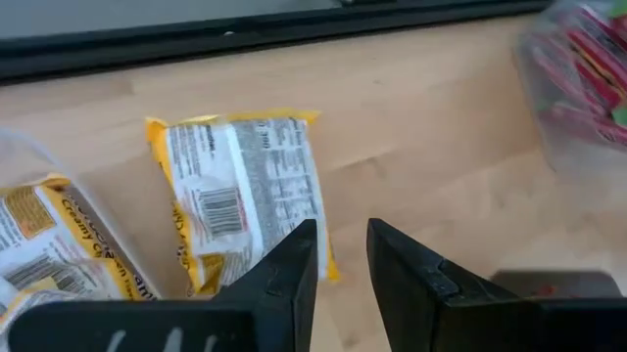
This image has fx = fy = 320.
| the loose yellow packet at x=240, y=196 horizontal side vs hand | left |
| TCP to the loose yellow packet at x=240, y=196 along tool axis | 9.2 cm |
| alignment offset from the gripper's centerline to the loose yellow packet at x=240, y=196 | 5.9 cm to the left, 2.5 cm down |
